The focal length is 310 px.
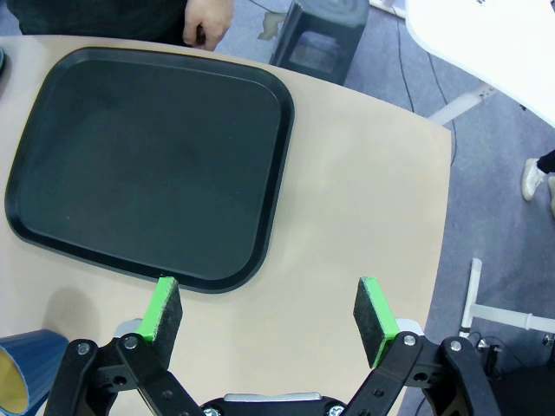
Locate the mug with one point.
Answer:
(26, 377)

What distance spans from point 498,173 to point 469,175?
9.34 inches

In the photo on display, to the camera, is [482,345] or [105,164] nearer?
[105,164]

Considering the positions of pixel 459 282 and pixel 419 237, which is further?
pixel 459 282

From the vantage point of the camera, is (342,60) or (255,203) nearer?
(255,203)

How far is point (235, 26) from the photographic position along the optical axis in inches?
50.38

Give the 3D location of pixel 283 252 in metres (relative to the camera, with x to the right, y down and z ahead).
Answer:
(0.005, 0.043, 0.350)

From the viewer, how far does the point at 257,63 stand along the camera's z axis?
367 millimetres

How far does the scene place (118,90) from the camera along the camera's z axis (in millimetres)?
338

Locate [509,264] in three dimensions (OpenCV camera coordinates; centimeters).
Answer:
(124.8, 27.0, 135.0)

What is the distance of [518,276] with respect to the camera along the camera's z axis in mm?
1353

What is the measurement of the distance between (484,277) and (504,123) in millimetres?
912

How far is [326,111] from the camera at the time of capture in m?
0.378

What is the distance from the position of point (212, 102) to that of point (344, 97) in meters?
0.169

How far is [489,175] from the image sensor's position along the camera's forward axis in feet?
4.534

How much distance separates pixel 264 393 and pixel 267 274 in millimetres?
145

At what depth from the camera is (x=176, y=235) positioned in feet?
1.087

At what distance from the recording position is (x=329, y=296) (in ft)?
1.155
